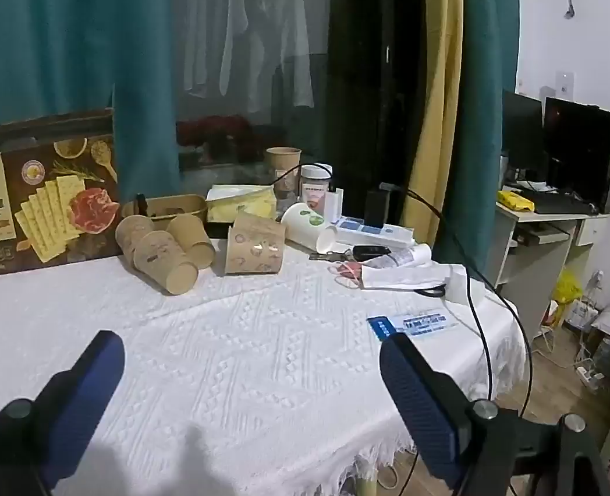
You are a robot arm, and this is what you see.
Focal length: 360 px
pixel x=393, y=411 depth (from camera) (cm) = 31.9
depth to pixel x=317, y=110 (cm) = 133.7
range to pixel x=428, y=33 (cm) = 85.5
